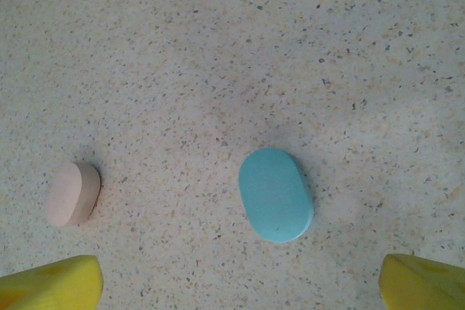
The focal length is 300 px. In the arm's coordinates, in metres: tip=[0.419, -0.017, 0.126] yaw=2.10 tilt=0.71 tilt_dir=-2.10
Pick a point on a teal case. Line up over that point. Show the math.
Teal case: at (277, 201)
Spot straight below the gripper: (298, 238)
Error right in the image ~ -0.012 m
Error up in the image ~ 0.022 m
Image right, in the arm's axes = (cos(yaw), sin(yaw)) = (cos(2.10), sin(2.10)) = (-0.505, 0.863)
Image up, in the arm's axes = (-sin(yaw), cos(yaw)) = (-0.863, -0.505)
Move = error right * image right + error up * image up = -0.012 * (-0.505, 0.863) + 0.022 * (-0.863, -0.505) = (-0.013, -0.021) m
New position = tip + move = (0.419, -0.017) + (-0.013, -0.021) = (0.406, -0.038) m
Distance to move = sqrt((-0.013)**2 + (-0.021)**2) = 0.025 m
Lined up before the move (within 0.02 m)? 0.025 >= 0.02, so no
